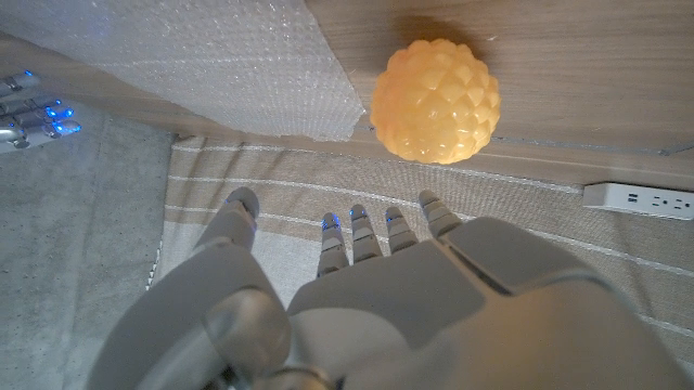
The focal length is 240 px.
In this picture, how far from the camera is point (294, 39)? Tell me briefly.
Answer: Roughly 21.4 cm from the viewpoint.
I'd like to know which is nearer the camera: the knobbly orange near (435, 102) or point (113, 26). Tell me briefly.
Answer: The knobbly orange near (435, 102) is in front.
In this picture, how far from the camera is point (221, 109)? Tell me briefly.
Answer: Around 49.0 cm.
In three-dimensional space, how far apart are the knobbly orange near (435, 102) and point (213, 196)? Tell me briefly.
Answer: I'd say 93.5 cm.
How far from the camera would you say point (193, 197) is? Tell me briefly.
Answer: Point (193, 197) sits about 94.4 cm away.
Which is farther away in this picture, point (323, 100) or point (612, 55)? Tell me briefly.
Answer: Looks like point (323, 100).
